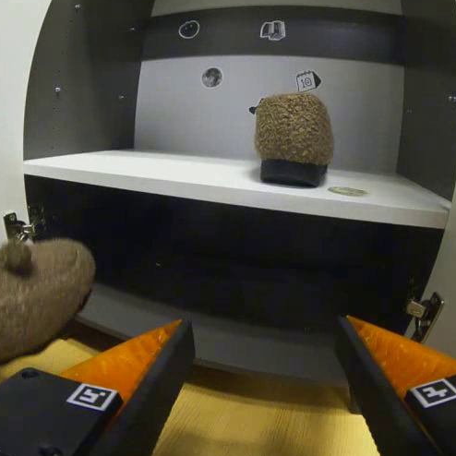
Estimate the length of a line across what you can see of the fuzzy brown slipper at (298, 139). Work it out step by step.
True span: about 6.5 cm
Edge pixels: (254, 139), (333, 139)
Span in the image = 333 - 254 = 79 px
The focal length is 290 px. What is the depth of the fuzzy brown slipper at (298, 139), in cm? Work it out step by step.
Distance from the camera = focal length * true span / span in the image = 290 * 6.5 / 79 = 23.9 cm
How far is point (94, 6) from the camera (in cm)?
31.9
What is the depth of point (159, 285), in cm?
39.0
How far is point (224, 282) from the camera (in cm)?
42.0
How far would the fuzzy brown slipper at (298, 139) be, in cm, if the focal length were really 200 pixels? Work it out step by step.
Distance from the camera = focal length * true span / span in the image = 200 * 6.5 / 79 = 16.5 cm
